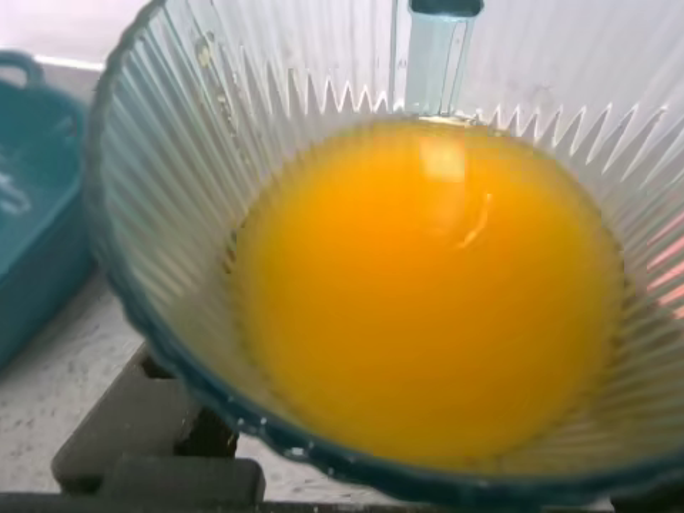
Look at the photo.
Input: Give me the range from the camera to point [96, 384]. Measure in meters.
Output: 0.267 m
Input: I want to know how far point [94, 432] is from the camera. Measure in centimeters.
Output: 7.3 cm
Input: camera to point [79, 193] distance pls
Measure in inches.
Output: 9.4 in
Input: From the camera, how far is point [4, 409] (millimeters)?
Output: 262 mm
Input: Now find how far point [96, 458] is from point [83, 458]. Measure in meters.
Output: 0.002 m
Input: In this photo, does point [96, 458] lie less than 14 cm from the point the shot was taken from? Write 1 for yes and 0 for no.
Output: 1
